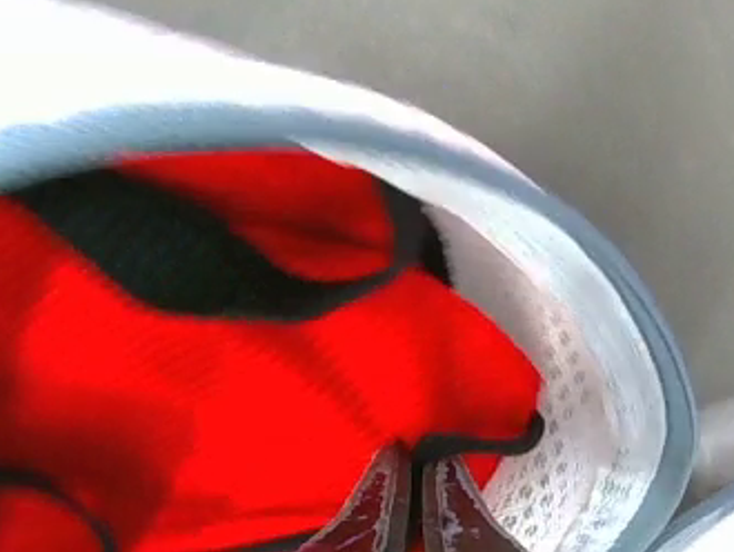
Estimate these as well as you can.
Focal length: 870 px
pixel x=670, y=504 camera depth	175 millimeters.
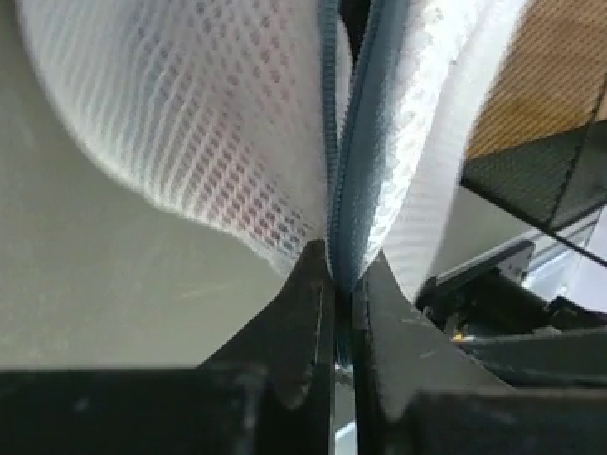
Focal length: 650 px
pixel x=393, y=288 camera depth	111 millimeters.
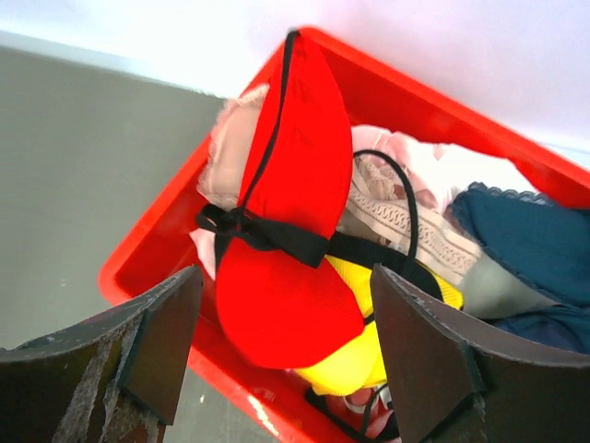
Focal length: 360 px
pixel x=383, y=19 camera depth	295 millimeters.
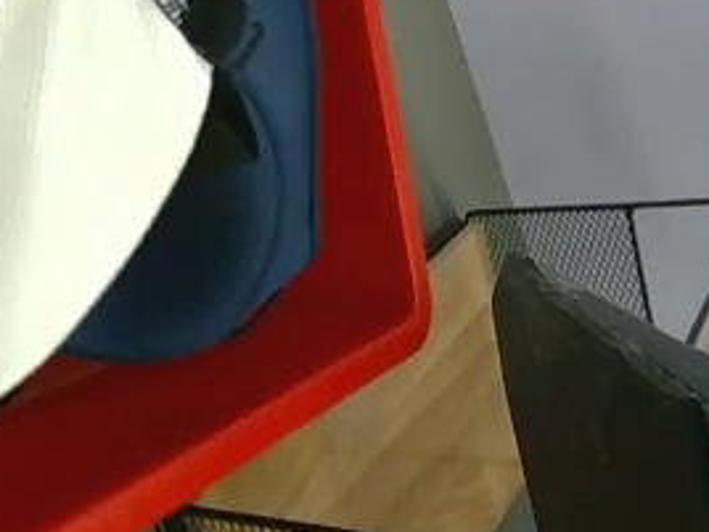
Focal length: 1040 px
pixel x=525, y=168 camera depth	748 millimeters.
